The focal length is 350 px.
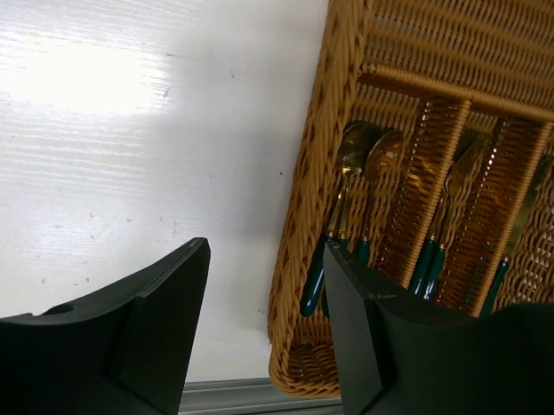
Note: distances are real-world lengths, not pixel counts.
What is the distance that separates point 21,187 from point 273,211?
189 mm

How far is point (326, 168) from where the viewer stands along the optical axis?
0.240m

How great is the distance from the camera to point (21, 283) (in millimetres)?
271

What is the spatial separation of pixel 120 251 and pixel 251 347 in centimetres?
15.8

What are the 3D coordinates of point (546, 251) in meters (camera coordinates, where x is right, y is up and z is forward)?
(0.275, -0.044, 0.352)

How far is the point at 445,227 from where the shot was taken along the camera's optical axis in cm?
34.0

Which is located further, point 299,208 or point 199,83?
point 299,208

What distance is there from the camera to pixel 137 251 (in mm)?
285

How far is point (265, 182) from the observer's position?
29.3 centimetres

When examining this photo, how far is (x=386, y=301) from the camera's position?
8.1 centimetres

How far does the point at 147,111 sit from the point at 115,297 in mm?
200

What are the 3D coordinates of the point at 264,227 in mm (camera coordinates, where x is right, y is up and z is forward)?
(-11, -17, 306)

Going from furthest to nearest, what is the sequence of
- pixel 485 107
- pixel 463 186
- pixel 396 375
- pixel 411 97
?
pixel 463 186 → pixel 411 97 → pixel 485 107 → pixel 396 375

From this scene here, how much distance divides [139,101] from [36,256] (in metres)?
0.144

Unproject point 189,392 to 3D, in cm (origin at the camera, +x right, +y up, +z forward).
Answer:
(-8.7, -18.4, 34.5)

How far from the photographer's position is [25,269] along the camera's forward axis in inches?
10.56

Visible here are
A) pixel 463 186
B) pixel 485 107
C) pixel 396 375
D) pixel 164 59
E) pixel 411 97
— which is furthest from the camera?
pixel 463 186

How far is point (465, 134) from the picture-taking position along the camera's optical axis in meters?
0.300

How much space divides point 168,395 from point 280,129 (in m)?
0.217

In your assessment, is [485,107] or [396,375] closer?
[396,375]

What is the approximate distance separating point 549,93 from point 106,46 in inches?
15.03

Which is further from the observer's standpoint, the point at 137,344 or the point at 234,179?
the point at 234,179

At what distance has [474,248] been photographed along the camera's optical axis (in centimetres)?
33.0
